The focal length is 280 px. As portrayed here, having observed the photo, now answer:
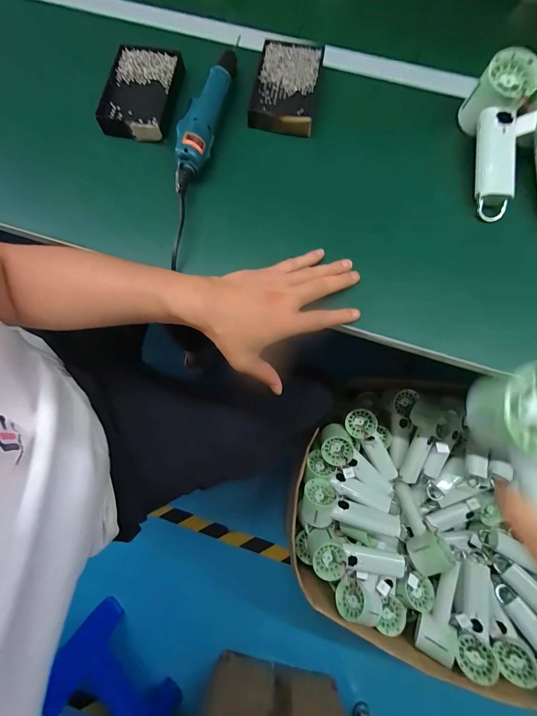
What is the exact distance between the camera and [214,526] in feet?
3.27

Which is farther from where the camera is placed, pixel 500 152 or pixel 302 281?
pixel 500 152

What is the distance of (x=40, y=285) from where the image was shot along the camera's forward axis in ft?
1.03

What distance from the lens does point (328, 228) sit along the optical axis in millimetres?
528

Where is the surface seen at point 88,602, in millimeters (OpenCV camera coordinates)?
(-491, 669, 777)

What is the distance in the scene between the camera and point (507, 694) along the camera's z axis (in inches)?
19.95

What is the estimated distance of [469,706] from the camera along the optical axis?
0.77 meters

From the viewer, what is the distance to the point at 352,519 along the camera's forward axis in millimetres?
525

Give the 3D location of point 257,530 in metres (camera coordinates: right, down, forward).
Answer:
(-0.040, 0.601, 0.993)

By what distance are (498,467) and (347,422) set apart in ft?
1.01

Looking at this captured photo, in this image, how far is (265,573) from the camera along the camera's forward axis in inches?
37.13

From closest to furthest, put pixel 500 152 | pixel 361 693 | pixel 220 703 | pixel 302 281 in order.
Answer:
pixel 302 281, pixel 500 152, pixel 220 703, pixel 361 693

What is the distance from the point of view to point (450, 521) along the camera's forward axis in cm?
63.6

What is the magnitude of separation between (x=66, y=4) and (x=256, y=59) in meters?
0.34

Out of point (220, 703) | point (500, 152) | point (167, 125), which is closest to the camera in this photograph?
point (500, 152)

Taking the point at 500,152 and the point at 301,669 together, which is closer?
the point at 500,152

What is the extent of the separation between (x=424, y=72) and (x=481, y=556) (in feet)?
3.02

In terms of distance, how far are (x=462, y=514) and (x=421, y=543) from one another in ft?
0.51

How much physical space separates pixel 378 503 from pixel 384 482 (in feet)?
0.19

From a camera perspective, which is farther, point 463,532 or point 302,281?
point 463,532

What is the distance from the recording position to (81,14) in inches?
18.54

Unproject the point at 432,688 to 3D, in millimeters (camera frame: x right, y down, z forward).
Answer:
(466, 939, 809)

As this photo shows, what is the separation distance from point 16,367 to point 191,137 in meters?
0.33
